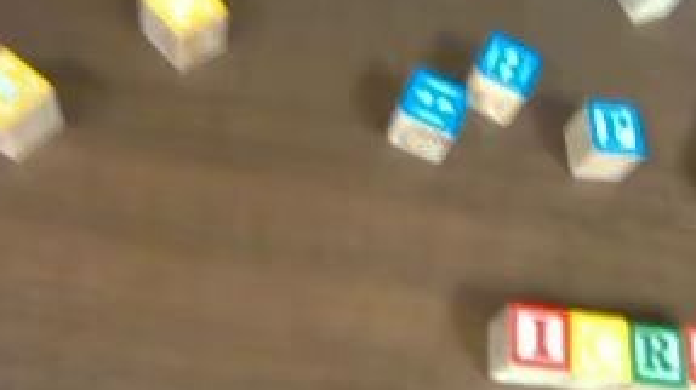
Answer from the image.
Need to know the nearer one: the point at <675, 175> or the point at <6, 362>.
A. the point at <675, 175>
B. the point at <6, 362>
B
Find the distance between the point at <73, 388> and the camera.
A. 0.34 m
B. 0.20 m
A
Could you estimate how far the point at <321, 287> is from the camera?
A. 1.90 m
B. 0.65 m
C. 0.38 m
D. 1.11 m
C
So how far away from us is the point at <369, 202> in this picture?
A. 0.24 m
B. 1.13 m
C. 0.40 m
D. 0.68 m
C
Given 0.7 m, is the point at <304, 146> nearer the camera than that?
A. No
B. Yes
B
Taking depth into account, what's the distance between the point at <675, 175> and the point at <6, 362>?
A. 0.13 m
B. 0.08 m
C. 0.22 m
D. 0.36 m
D
Judge whether the point at <243, 214> lies more than 0.88 m away from the camera.
A. No
B. Yes
A
